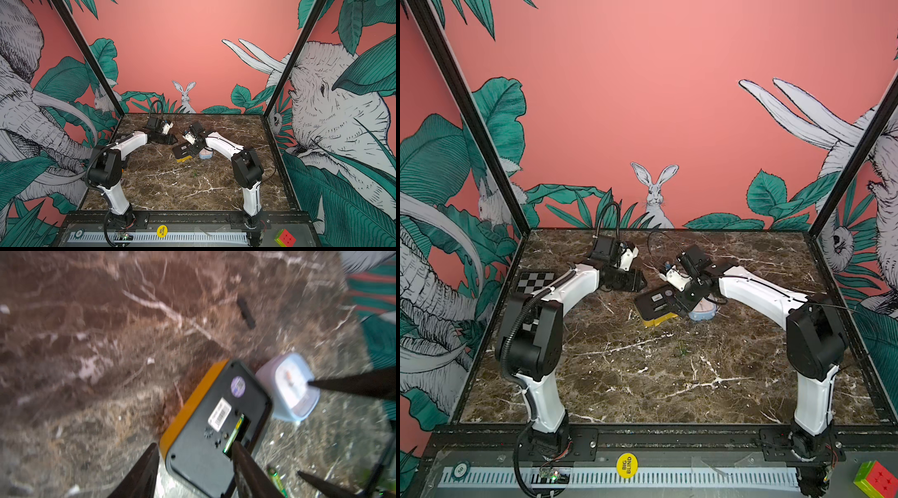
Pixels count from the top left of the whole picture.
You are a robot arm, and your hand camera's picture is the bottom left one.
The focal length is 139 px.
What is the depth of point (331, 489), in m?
0.120
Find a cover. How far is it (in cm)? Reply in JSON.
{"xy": [246, 312], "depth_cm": 24.7}
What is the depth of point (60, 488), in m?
0.131
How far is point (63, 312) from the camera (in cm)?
14.5
